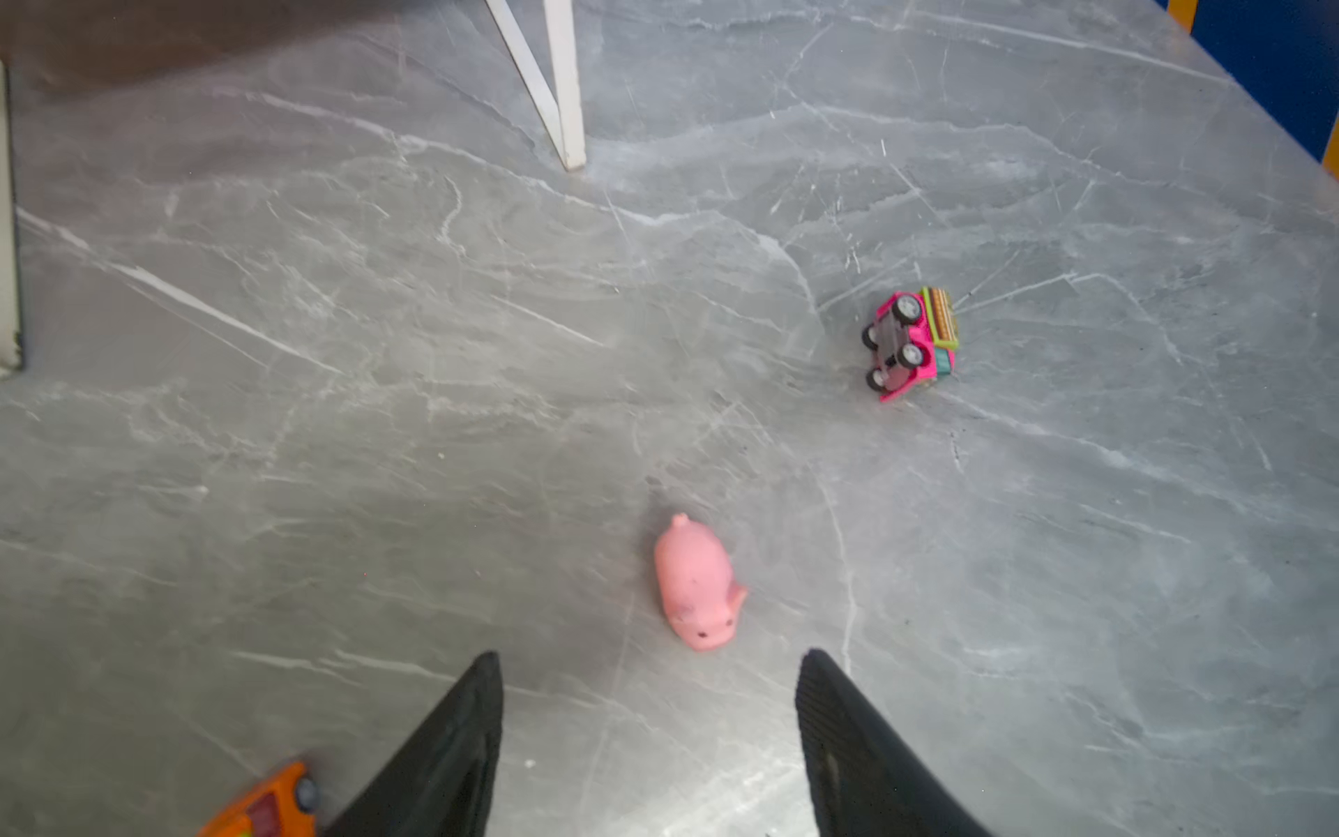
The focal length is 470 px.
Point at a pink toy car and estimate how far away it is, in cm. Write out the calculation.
Location: (909, 335)
Edge pixels: (901, 292), (916, 384)
Size in pixels = sqrt((916 - 901)**2 + (384 - 292)**2) = 93 px
Physical size ~ 4.2 cm
Depth = focal length * physical size / size in pixels = 470 * 4.2 / 93 = 21.2 cm
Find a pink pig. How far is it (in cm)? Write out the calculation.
Location: (699, 591)
Edge pixels: (662, 600), (729, 562)
Size in pixels = sqrt((729 - 662)**2 + (600 - 562)**2) = 77 px
Physical size ~ 3.0 cm
Depth = focal length * physical size / size in pixels = 470 * 3.0 / 77 = 18.3 cm
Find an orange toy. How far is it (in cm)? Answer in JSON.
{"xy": [276, 809], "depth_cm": 15.7}
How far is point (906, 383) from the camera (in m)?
0.215
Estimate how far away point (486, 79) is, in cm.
29.0
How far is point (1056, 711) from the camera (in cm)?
19.6
